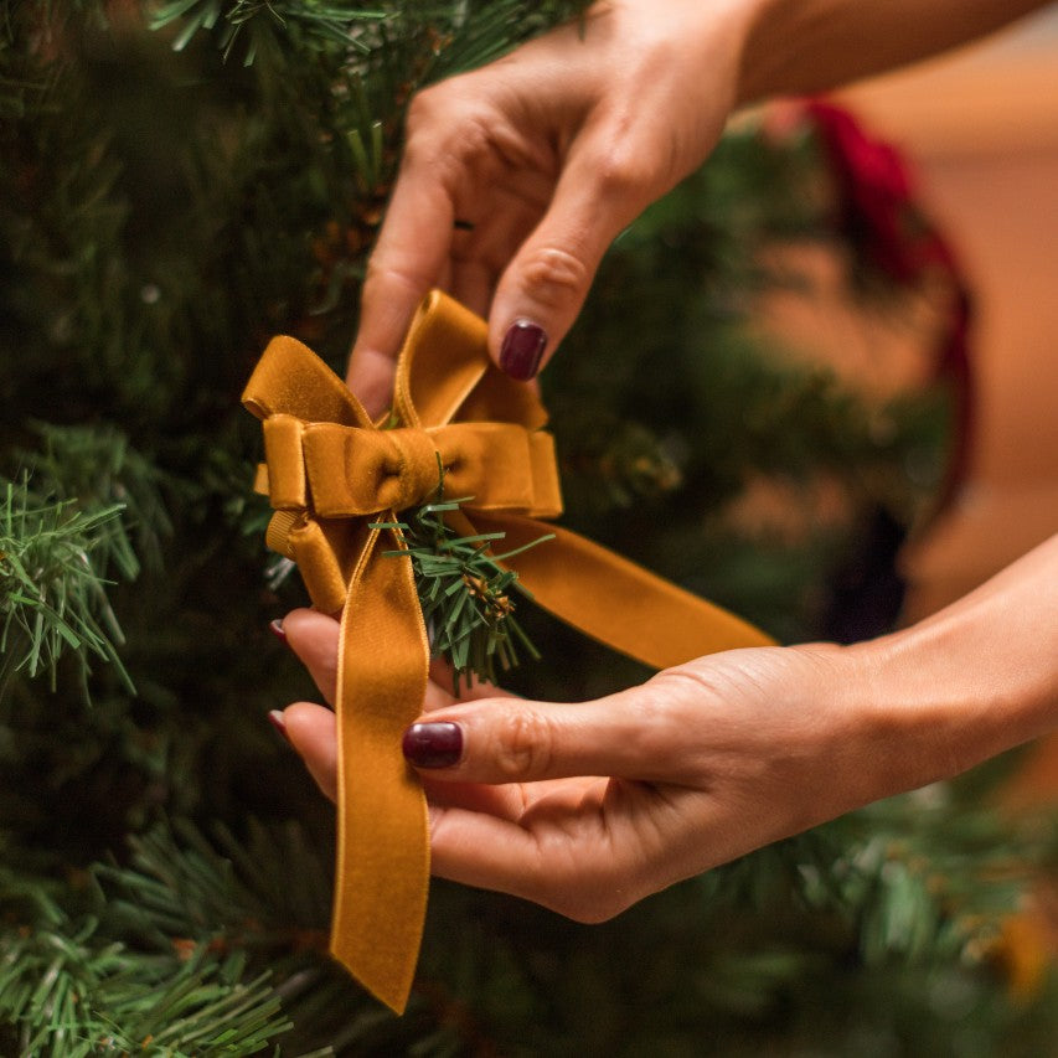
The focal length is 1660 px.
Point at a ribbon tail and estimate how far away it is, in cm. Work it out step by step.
Pixel: (380, 779)
Edges: (376, 530), (383, 1002)
Size in pixels = √((383 − 376)² + (1002 − 530)²) = 472 px
Real size ≈ 11.2 cm
Depth = focal length × real size ÷ size in pixels = 1660 × 11.2 ÷ 472 = 39.4 cm
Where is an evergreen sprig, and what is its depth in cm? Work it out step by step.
Pixel: (464, 592)
Edges: (424, 505), (501, 669)
Size in pixels = √((501 − 424)² + (669 − 505)²) = 181 px
Real size ≈ 4.4 cm
Depth = focal length × real size ÷ size in pixels = 1660 × 4.4 ÷ 181 = 40.4 cm
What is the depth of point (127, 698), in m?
0.465
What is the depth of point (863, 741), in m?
0.423
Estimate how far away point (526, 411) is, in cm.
45.8
